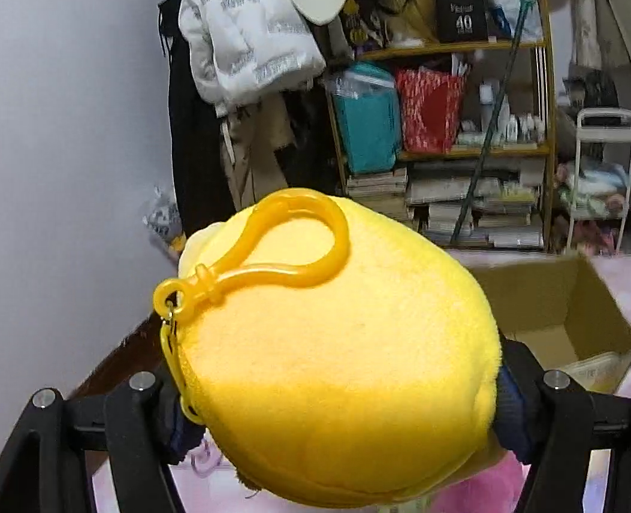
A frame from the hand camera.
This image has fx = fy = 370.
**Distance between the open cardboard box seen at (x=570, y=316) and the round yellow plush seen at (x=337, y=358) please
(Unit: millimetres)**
Best guess: 410 mm.

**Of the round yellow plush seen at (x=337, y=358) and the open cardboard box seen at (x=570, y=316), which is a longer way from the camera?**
The open cardboard box is farther.

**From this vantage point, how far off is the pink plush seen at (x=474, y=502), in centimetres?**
About 20.3 cm.

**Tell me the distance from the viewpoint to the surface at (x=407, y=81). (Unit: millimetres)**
Approximately 967 mm.

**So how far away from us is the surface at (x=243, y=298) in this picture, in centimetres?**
The surface at (x=243, y=298) sits about 8.6 cm away.

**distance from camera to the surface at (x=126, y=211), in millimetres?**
Maybe 1095 mm.

